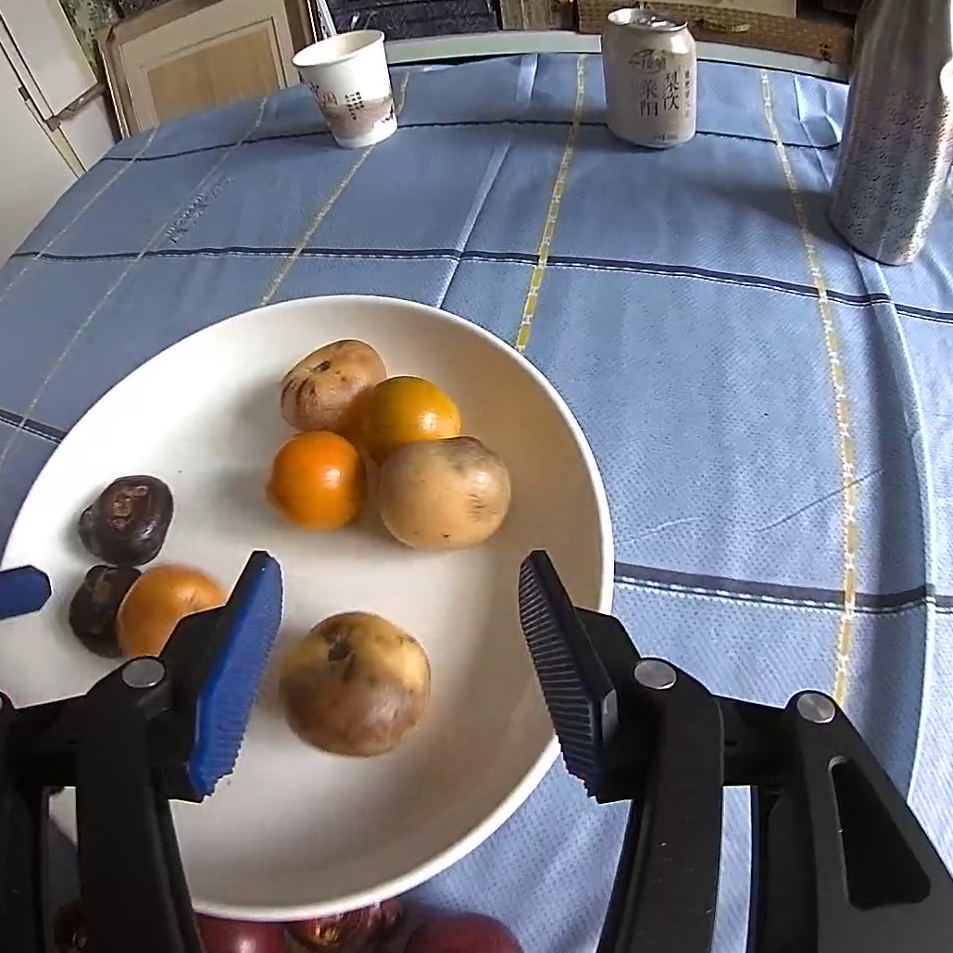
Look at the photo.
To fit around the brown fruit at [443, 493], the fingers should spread 0.045 meters.
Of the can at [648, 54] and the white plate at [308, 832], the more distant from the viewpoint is the can.
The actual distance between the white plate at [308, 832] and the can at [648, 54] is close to 0.421 meters.
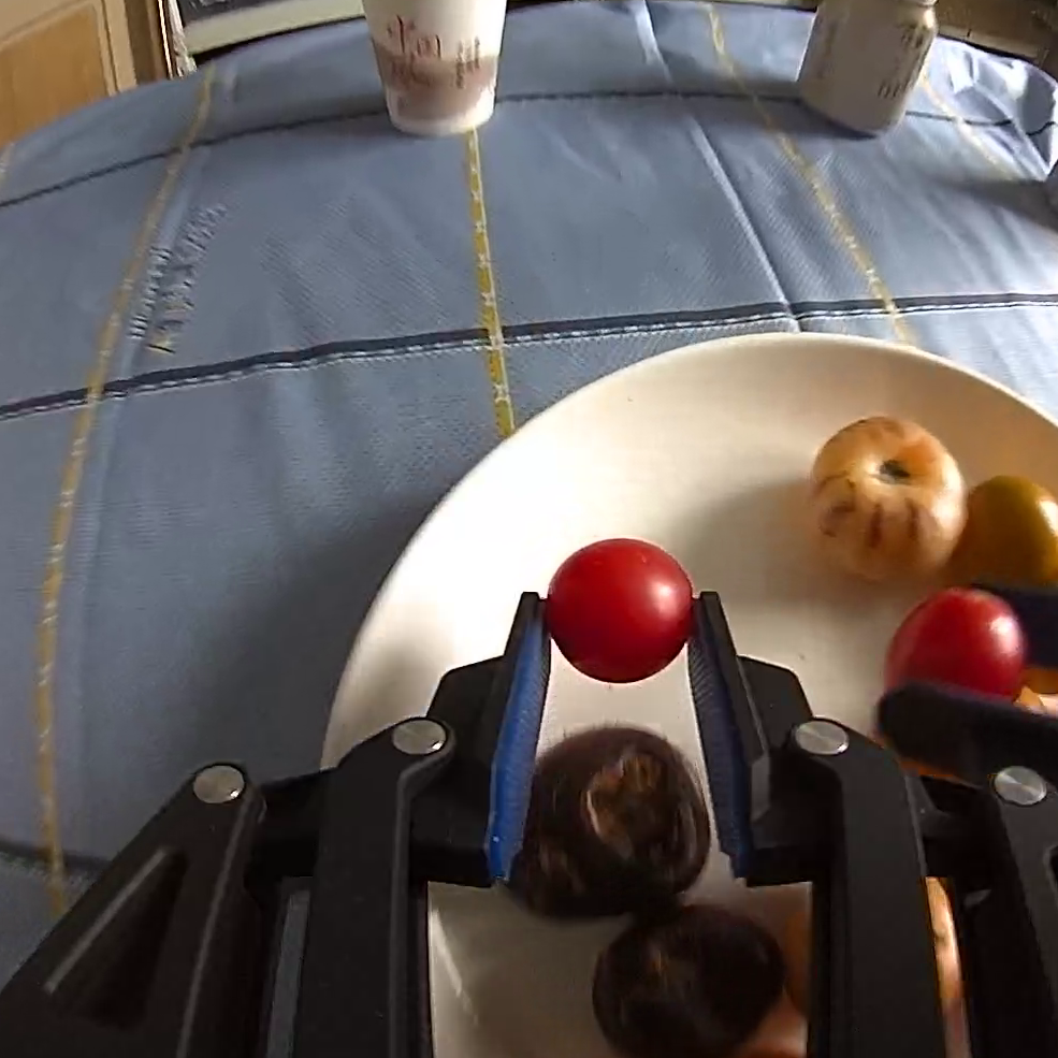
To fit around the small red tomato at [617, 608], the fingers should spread 0.025 meters.
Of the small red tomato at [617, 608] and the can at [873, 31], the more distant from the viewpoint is the can.
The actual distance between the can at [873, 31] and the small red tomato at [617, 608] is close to 0.315 meters.
